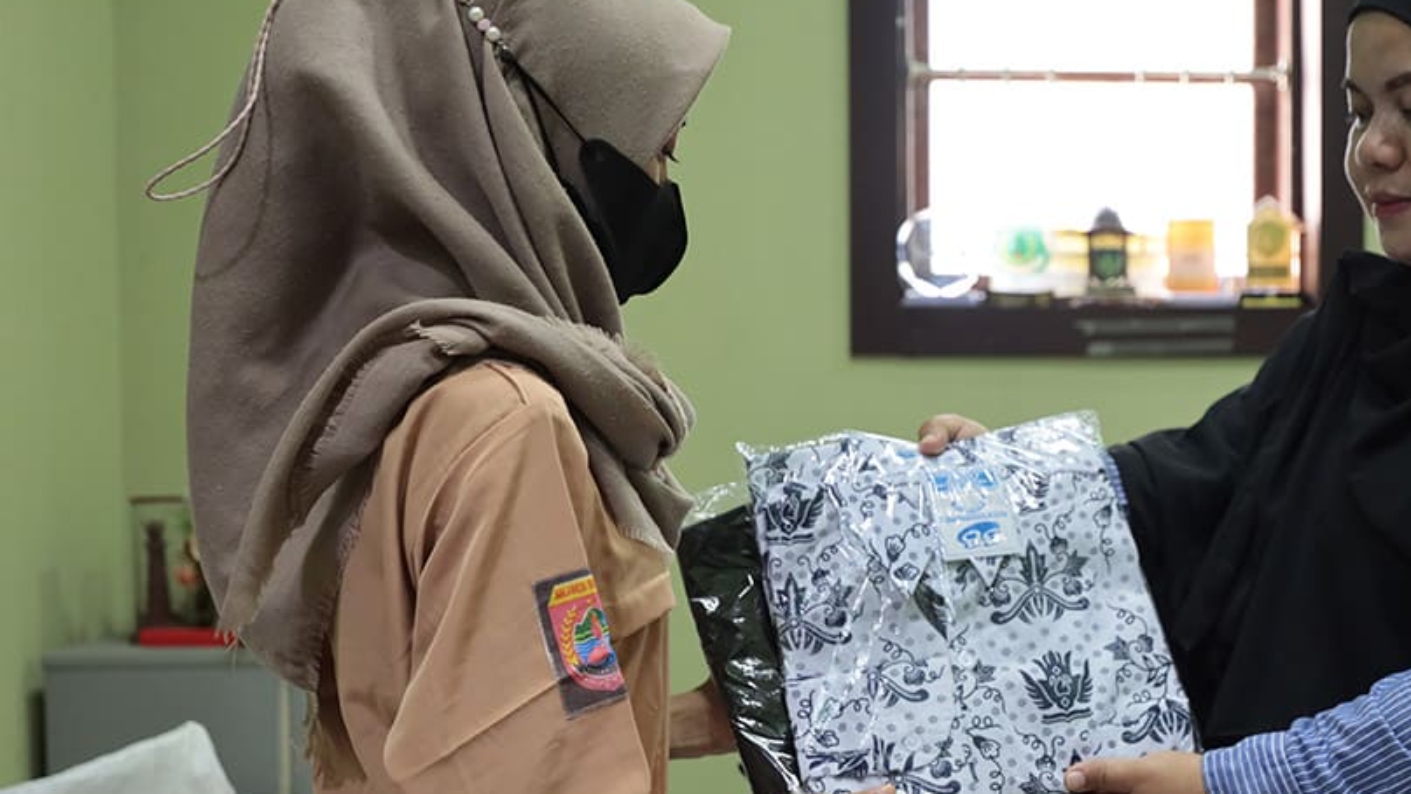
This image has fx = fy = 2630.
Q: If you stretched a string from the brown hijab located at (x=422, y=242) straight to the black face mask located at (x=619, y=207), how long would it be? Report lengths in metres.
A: 0.16
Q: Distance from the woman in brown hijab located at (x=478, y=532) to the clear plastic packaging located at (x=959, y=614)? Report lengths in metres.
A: 0.56
